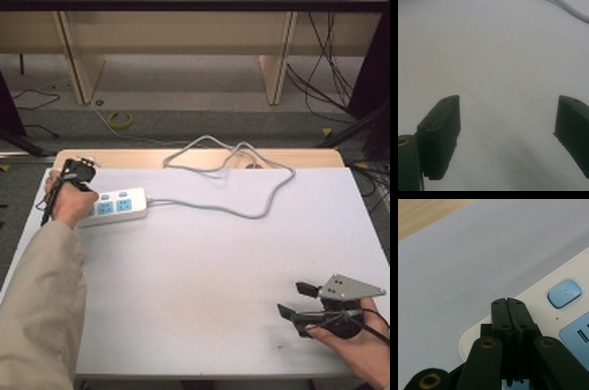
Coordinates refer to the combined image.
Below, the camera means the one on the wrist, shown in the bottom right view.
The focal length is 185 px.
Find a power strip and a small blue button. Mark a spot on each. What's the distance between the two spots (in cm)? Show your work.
Power strip: at (582, 326), depth ~ 10.2 cm
Small blue button: at (564, 292), depth ~ 10.7 cm
Difference across the image ~ 2.1 cm
Depth difference = 10.7 - 10.2 = 0.5 cm
Straight-line distance = sqrt(difference across the image**2 + depth difference**2) = sqrt(2.1**2 + 0.5**2) = 2.2 cm
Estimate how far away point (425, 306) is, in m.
0.17
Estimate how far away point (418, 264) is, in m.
0.18
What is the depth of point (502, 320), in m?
0.08
